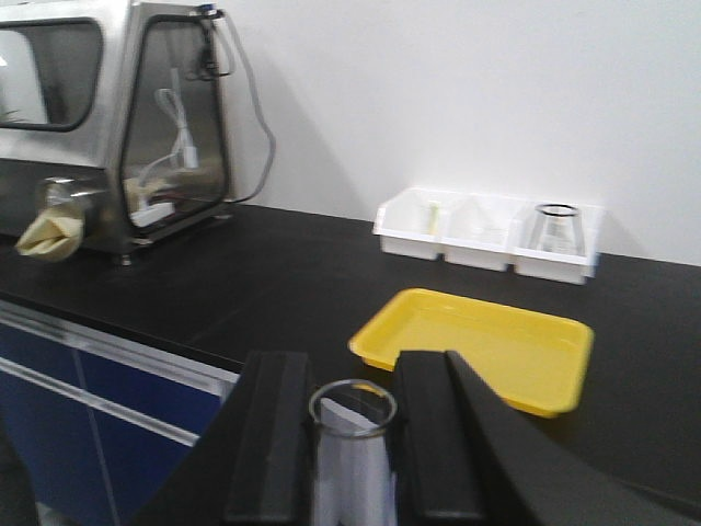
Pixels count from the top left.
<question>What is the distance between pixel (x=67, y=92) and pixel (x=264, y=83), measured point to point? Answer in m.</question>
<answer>about 0.511m</answer>
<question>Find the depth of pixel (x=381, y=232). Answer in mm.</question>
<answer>about 1280mm</answer>
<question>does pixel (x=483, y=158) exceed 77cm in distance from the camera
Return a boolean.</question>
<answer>true</answer>
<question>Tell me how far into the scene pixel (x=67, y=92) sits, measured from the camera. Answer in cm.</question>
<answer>about 131.0cm</answer>
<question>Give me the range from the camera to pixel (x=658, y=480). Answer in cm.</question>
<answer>about 62.3cm</answer>
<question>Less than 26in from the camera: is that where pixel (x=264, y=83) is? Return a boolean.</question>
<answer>false</answer>
